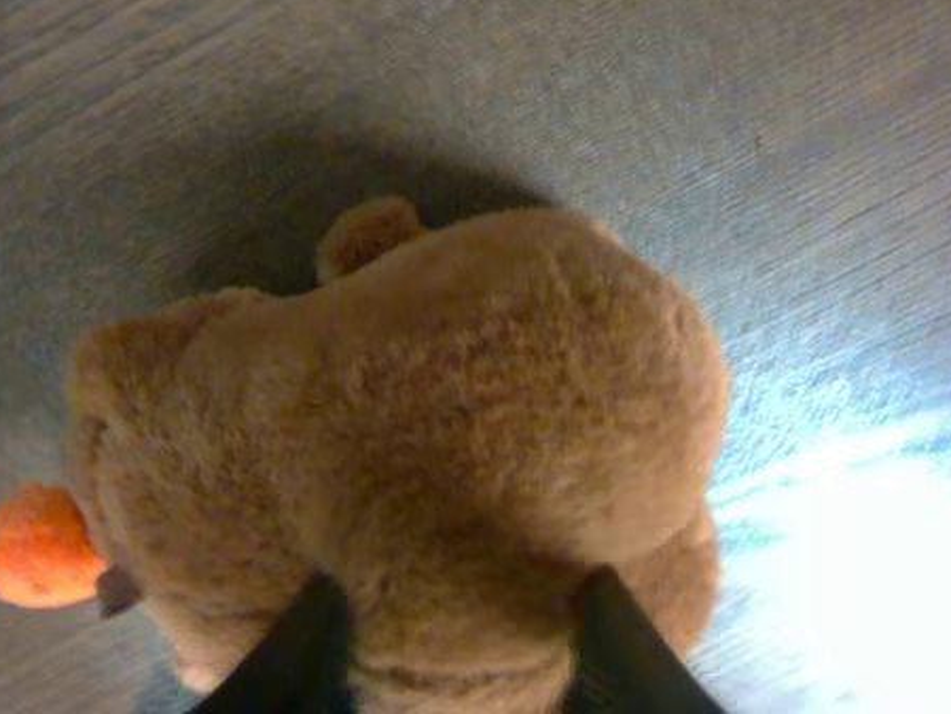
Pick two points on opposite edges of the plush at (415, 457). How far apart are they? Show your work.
True span ≈ 9.2 cm
Opposite edges: (71, 427), (708, 483)
Apparent span = √((708 - 71)² + (483 - 427)²) = 639 px
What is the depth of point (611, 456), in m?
0.084
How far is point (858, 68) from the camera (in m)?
0.155
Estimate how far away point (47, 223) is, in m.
0.146
